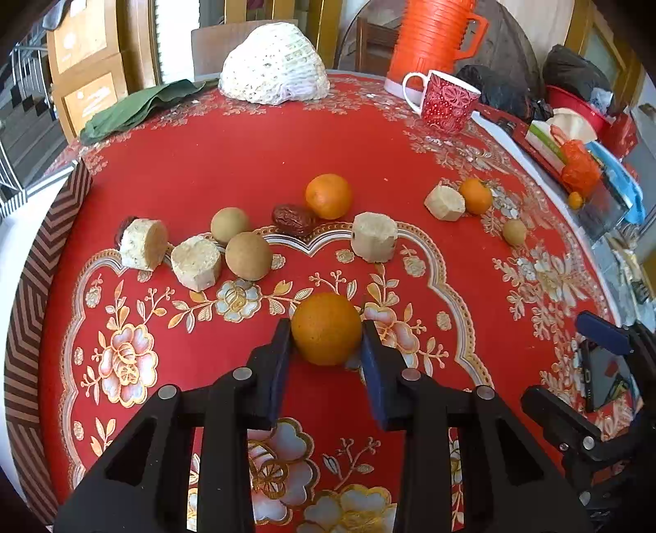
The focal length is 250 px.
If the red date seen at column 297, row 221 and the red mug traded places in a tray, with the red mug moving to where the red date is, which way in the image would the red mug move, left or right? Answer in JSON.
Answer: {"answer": "left"}
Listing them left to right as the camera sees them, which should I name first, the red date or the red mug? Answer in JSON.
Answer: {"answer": "the red date"}
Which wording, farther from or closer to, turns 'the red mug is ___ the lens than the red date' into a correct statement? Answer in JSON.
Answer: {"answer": "farther from"}
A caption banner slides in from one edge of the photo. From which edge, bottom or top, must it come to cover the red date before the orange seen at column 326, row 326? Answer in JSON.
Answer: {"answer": "top"}
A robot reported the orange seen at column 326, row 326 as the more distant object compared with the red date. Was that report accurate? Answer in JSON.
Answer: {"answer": "no"}
